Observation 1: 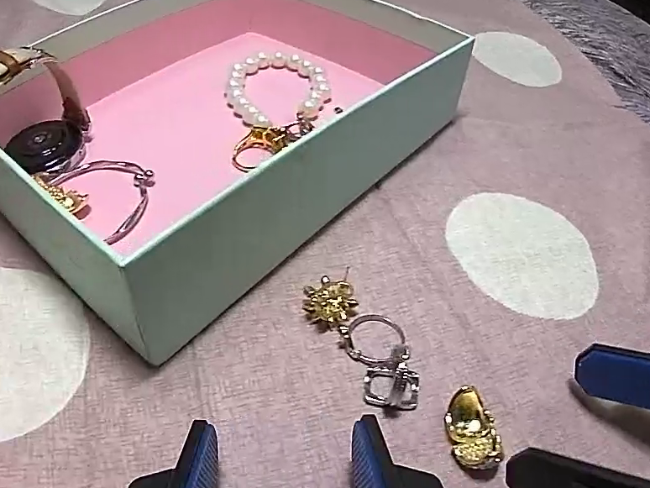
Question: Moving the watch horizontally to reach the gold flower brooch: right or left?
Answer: right

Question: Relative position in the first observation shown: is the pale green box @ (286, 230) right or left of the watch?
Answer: right

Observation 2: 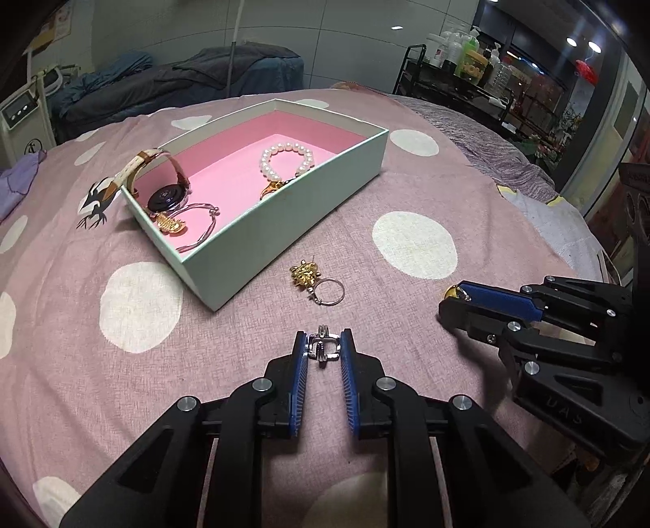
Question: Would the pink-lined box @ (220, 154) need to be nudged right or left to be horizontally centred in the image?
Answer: right

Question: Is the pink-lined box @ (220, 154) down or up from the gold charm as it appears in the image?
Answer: up

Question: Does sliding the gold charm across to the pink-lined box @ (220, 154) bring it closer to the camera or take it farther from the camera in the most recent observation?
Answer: farther

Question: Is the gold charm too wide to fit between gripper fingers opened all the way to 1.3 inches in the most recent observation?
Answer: no

